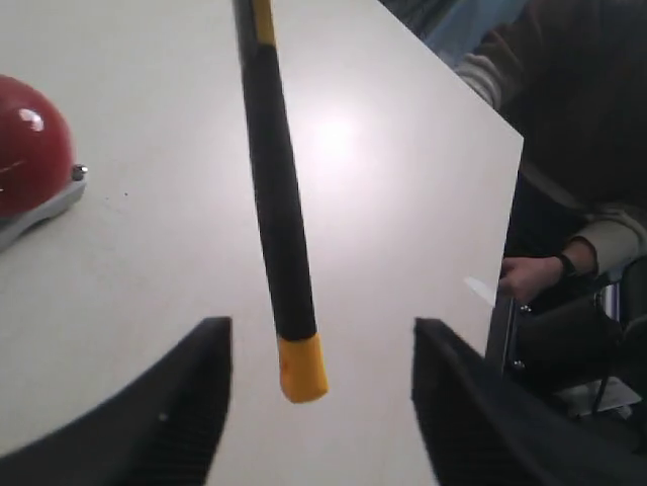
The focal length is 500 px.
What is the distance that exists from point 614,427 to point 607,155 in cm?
68.7

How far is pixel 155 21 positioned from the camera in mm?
471

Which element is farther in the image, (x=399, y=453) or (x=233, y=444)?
(x=399, y=453)

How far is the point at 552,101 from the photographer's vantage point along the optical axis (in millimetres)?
985

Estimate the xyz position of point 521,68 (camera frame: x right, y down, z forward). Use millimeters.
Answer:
(376, -286, 946)

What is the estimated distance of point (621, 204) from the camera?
100.5cm

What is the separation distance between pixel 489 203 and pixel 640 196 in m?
0.52

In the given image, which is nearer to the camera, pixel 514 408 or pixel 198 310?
pixel 514 408

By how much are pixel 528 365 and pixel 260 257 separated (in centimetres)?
26.8

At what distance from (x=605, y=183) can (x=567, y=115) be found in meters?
0.16

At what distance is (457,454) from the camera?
90mm

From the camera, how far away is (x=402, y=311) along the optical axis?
44.9 centimetres

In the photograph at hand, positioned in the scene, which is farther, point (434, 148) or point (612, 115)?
point (612, 115)

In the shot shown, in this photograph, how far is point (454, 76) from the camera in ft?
2.58

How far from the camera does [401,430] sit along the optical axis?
38.2cm

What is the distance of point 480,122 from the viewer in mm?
753

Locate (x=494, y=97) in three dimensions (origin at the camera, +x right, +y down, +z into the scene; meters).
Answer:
(0.331, -0.234, 0.957)

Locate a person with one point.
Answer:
(576, 152)
